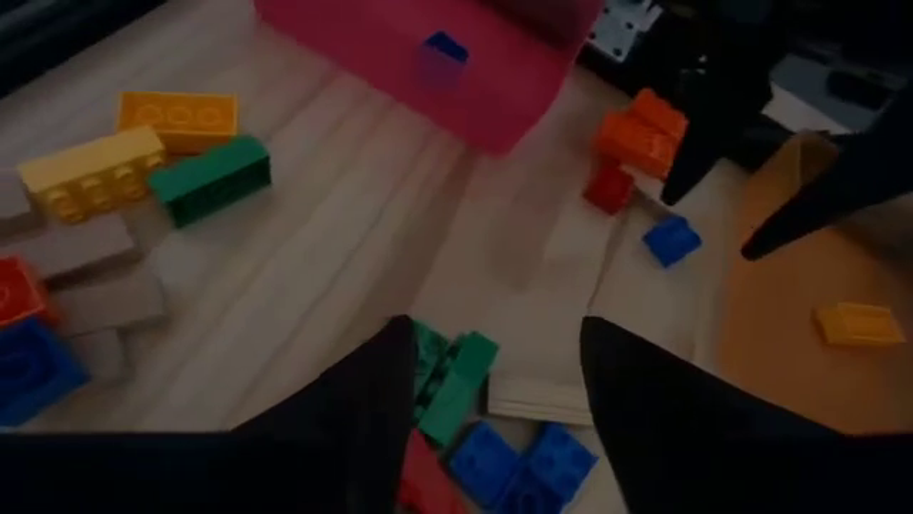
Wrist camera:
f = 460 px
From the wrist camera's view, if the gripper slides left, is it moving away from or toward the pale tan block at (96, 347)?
toward
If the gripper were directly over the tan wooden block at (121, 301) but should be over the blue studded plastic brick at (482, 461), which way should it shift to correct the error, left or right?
right
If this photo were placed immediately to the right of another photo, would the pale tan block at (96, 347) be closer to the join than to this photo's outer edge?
yes
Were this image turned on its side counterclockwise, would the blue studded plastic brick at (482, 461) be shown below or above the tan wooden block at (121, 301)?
above
